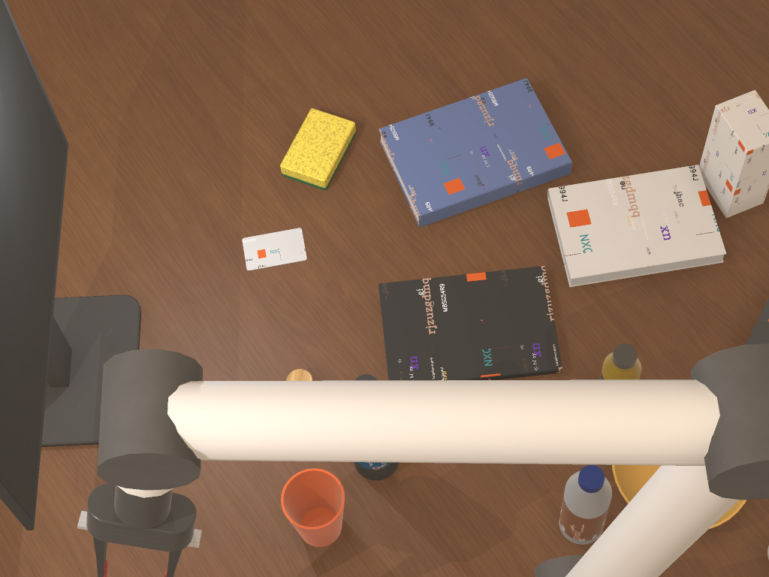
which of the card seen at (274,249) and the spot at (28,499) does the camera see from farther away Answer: The card seen at (274,249)
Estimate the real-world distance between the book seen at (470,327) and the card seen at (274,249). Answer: Around 30 centimeters
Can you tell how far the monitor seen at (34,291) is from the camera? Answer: Around 172 centimeters
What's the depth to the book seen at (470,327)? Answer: Around 192 centimeters
